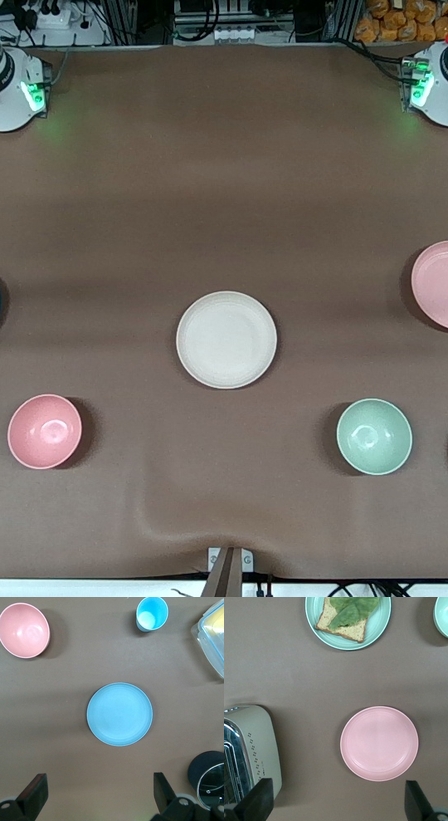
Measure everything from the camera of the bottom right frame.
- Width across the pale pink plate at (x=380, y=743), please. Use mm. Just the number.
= 201
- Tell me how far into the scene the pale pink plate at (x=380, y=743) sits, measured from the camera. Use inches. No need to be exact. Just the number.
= 23
